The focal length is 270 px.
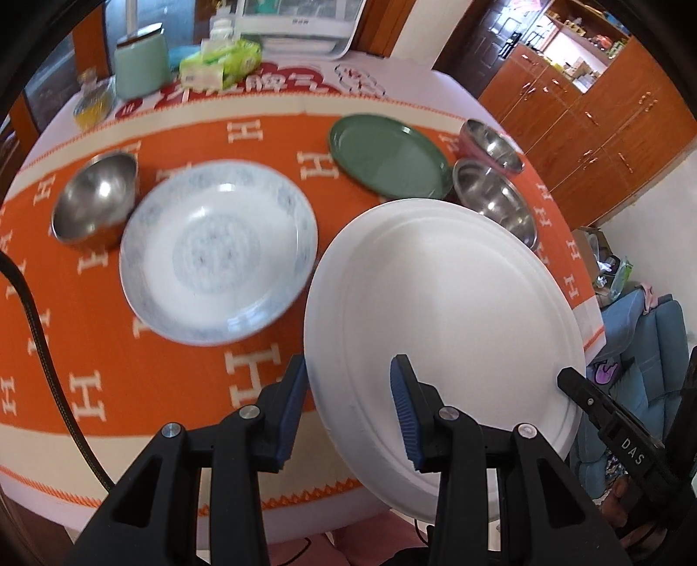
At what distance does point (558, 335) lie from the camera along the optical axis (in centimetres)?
17.0

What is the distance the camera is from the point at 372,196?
29.1 cm

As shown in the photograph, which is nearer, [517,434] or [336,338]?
[517,434]

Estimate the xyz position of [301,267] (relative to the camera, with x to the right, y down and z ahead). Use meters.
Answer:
(-0.037, -0.022, 0.212)

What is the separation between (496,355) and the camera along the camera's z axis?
0.163m

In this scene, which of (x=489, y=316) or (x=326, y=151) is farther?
(x=326, y=151)

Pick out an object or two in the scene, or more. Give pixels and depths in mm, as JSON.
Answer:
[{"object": "table", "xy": [131, 348], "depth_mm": 170}]

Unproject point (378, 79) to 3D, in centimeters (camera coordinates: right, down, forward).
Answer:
(6.9, -46.9, 43.9)

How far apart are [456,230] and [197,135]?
0.328 meters

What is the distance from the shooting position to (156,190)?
0.192 metres

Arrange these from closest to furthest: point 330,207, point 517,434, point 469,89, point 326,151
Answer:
1. point 517,434
2. point 330,207
3. point 326,151
4. point 469,89

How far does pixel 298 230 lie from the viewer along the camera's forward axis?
23.0 cm

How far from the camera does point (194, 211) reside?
219 millimetres

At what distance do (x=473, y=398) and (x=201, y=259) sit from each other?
0.778 ft

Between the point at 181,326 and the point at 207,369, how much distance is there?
39 mm

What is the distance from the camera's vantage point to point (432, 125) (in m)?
0.404

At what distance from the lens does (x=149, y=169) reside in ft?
0.751
